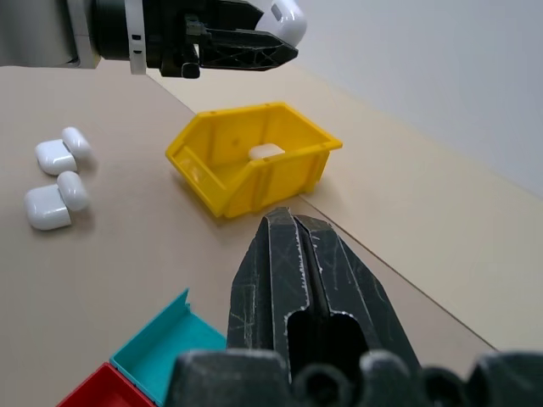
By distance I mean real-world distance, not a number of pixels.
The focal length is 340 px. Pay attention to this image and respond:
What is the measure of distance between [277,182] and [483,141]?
1.450 ft

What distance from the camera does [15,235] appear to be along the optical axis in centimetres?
30.2

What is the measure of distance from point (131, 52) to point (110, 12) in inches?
1.04

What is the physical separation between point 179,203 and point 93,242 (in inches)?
3.74

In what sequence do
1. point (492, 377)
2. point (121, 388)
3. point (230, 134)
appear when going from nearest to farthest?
1. point (492, 377)
2. point (121, 388)
3. point (230, 134)

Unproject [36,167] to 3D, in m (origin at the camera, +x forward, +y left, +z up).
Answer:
(0.377, 0.261, 0.040)

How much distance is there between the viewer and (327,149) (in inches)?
15.36

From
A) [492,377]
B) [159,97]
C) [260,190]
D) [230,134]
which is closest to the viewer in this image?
[492,377]

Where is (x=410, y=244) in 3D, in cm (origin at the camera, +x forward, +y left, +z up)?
(40.2, -17.2, -5.1)

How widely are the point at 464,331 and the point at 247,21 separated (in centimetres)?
33.7

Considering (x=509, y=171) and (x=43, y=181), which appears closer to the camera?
(x=43, y=181)

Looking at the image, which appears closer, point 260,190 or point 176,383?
point 176,383

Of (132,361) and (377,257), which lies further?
(377,257)

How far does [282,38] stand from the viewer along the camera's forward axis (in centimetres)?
24.7

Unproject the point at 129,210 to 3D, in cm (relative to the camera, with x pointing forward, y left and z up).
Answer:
(35.1, 14.4, -0.9)

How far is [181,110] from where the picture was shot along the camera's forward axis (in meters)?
0.544

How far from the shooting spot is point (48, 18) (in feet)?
0.637

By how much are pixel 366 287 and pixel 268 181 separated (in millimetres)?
294

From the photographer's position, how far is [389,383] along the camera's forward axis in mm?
50

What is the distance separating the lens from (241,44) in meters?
0.235

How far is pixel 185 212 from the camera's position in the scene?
1.190 feet

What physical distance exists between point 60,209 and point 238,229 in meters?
0.170

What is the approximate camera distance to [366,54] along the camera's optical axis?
0.693 metres
